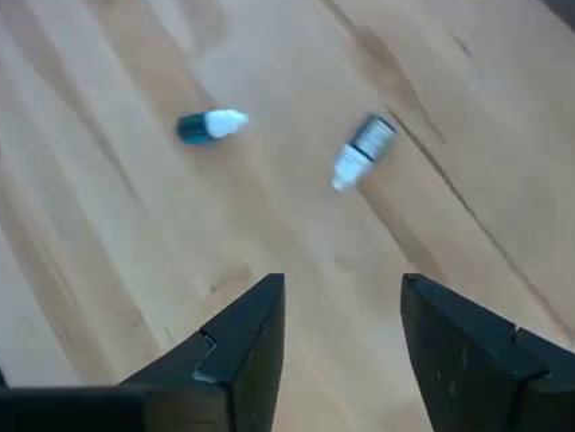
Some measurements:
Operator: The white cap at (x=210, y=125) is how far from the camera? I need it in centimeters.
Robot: 29.0 cm
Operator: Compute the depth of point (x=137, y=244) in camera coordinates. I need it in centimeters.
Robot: 32.3 cm
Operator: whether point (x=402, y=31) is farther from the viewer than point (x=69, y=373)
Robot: No
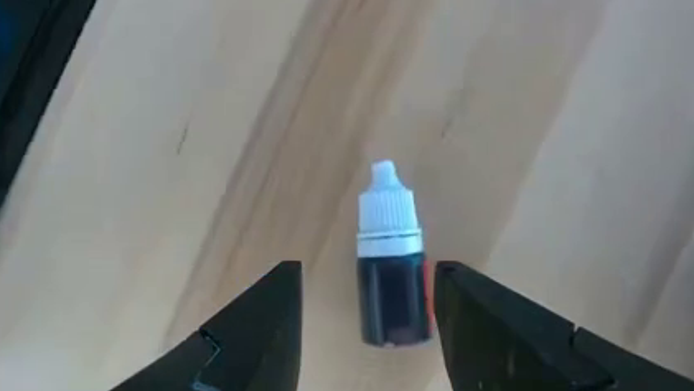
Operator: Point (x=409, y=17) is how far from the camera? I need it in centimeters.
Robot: 14.8 cm
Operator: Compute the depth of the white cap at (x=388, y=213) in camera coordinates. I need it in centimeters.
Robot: 13.0 cm
